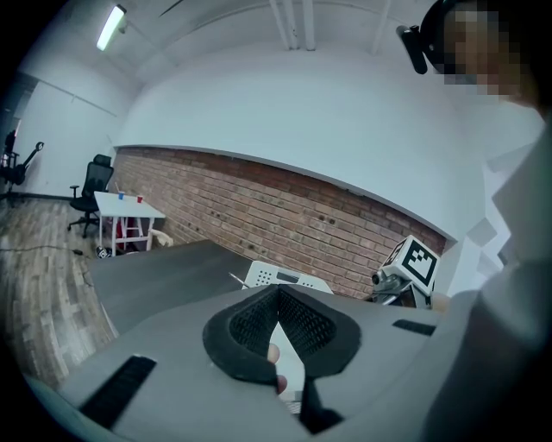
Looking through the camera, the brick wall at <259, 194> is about 0.908 meters away.
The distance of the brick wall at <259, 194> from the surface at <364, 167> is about 0.697 meters.
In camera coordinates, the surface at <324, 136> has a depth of 0.688 meters.
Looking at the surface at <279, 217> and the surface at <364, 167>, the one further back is the surface at <279, 217>.
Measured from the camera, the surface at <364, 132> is 0.636 meters away.
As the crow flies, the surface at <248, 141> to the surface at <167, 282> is 0.899 meters.
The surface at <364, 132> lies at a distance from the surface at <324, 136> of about 0.267 meters.
